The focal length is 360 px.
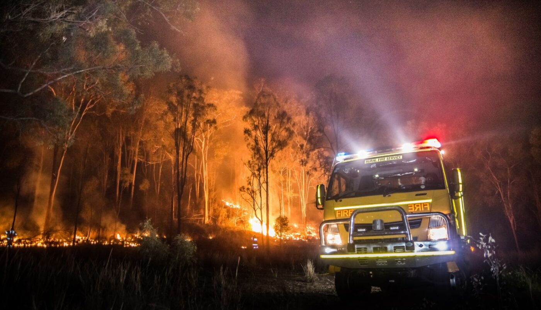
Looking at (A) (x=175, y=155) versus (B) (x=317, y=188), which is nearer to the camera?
(B) (x=317, y=188)

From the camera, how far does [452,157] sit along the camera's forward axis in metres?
28.3

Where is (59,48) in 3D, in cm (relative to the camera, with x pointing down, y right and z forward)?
(-374, -739, 1248)

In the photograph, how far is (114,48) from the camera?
13156 millimetres

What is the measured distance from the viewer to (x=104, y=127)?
34.9 meters

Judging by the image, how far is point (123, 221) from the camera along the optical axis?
36.1 metres

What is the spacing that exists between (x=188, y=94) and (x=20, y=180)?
22.9 m

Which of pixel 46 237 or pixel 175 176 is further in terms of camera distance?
pixel 175 176

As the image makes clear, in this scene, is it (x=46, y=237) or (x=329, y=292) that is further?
(x=46, y=237)

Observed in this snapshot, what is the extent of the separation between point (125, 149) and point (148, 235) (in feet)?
97.5

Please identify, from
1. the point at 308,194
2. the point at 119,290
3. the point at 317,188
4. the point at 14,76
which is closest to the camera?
the point at 119,290

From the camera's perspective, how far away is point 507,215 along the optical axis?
98.1 feet

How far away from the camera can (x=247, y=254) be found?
618 inches

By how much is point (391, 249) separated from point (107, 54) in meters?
12.1

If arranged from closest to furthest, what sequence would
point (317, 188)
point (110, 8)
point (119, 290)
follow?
1. point (119, 290)
2. point (317, 188)
3. point (110, 8)

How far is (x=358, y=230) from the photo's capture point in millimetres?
5727

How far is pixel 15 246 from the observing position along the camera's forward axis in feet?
42.8

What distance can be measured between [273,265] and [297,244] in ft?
48.4

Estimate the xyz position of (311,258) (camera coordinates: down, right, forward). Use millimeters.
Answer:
(3974, 1573, 13641)

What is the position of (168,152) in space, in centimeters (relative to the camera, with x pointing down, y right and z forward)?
(-23, -1010, 3525)

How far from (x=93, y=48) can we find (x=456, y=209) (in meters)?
12.6

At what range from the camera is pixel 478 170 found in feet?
103

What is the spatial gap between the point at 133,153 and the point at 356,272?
36.3m
